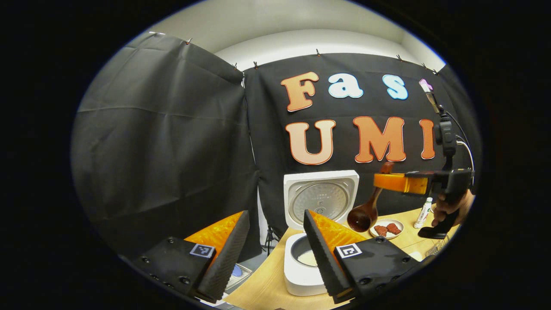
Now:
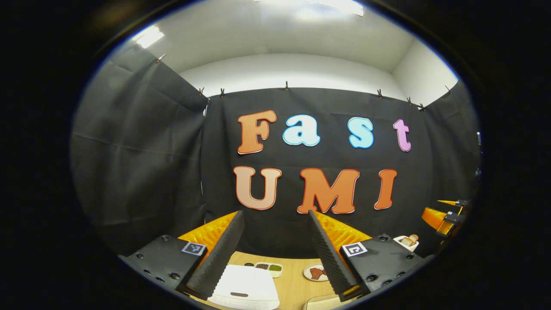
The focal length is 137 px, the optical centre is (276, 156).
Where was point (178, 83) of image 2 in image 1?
[213, 59]
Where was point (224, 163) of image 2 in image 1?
[274, 125]
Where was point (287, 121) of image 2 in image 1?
[329, 79]
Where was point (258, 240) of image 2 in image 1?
hidden
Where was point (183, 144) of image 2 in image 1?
[231, 110]
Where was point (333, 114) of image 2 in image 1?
[368, 72]
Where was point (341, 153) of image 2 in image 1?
[384, 103]
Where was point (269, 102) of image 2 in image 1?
[306, 66]
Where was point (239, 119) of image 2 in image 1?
[282, 82]
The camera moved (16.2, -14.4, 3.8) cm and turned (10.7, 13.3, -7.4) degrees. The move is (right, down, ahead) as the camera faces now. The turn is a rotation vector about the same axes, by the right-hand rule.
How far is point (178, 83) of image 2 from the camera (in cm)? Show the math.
Match in image 1: (213, 59)
Lens distortion: too large to triangulate
Depth by eye: about 59.8 cm
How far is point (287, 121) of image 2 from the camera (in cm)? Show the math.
Match in image 1: (329, 79)
Lens distortion: too large to triangulate
Depth by eye: about 90.9 cm
